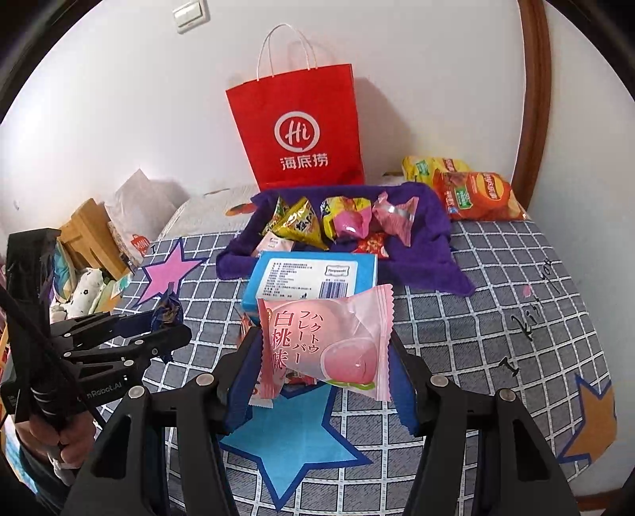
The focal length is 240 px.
Input: depth of the pink peach packet at (330, 341)
Roughly is fine.
Output: 11cm
Input: Judging from the image, how far is the pink peach packet at (330, 341) from pixel (178, 293)? Roughly is fine.
Output: 38cm
Input: Which sits closer to the camera, pixel (291, 99) or pixel (380, 369), in this frame?
Output: pixel (380, 369)
Input: how far is it pixel (247, 423) to pixel (380, 369)
Roughly is fine.
Output: 21cm
Input: Is the distance from the camera to pixel (503, 237) greater than the distance to pixel (247, 423)? True or false?
Output: true
